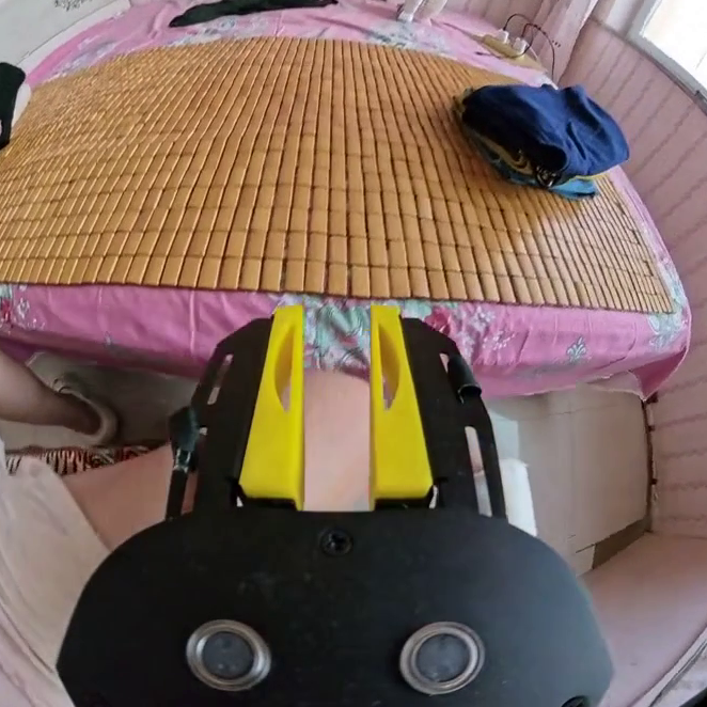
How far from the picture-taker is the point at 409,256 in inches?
14.40

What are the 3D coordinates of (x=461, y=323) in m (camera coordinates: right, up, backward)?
(0.135, 0.035, -0.359)

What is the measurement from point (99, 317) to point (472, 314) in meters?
0.483

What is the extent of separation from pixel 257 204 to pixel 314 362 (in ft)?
0.742

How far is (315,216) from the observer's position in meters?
0.363

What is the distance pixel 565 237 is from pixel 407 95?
452 millimetres

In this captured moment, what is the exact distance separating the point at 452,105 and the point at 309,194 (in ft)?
1.542

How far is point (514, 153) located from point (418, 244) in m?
0.271

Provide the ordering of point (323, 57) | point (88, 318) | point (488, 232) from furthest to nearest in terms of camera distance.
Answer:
point (323, 57), point (488, 232), point (88, 318)

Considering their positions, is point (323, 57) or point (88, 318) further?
point (323, 57)

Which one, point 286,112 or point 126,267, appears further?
point 286,112

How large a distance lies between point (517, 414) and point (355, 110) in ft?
3.238

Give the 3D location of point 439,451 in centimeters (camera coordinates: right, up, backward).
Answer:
(2.1, -2.4, -7.0)

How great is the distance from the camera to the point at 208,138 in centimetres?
38.6

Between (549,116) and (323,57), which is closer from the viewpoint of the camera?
(549,116)

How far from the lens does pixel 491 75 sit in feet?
2.076

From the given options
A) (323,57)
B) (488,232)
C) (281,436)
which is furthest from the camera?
(323,57)

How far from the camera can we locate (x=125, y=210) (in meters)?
0.324

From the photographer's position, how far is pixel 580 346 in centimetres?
40.2

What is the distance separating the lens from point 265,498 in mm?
62

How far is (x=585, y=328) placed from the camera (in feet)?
1.293

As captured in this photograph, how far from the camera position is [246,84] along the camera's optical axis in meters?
0.448

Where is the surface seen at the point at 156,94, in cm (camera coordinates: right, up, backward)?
(-44.9, 56.8, -41.3)
